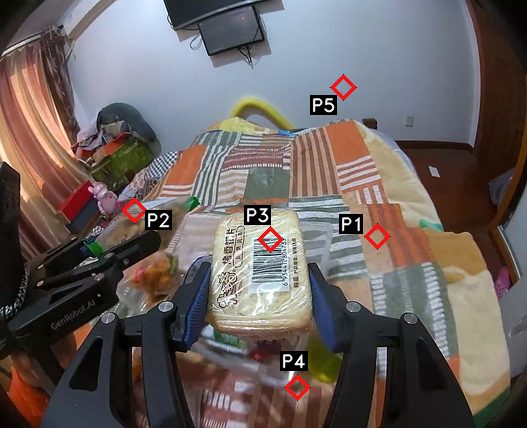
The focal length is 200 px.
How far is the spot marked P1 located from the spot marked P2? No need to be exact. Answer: Approximately 28 cm
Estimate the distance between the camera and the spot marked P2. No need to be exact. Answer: Approximately 15 cm
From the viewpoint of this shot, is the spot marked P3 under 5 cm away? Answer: No
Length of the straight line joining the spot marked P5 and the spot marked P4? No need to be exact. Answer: Approximately 159 cm
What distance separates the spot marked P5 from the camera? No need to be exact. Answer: Approximately 113 cm
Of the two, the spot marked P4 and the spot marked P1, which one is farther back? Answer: The spot marked P1
